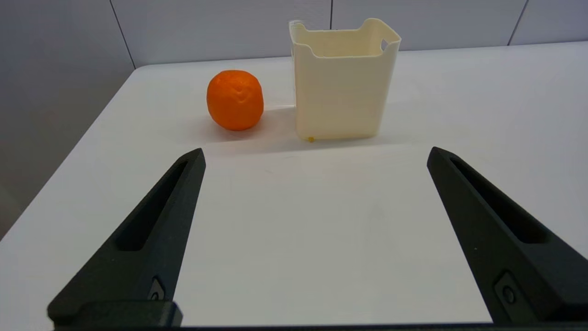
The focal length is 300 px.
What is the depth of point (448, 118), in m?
0.422
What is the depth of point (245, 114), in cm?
37.5
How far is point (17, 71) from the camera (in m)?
0.573
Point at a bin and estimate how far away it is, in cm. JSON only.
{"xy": [342, 80], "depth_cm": 33.3}
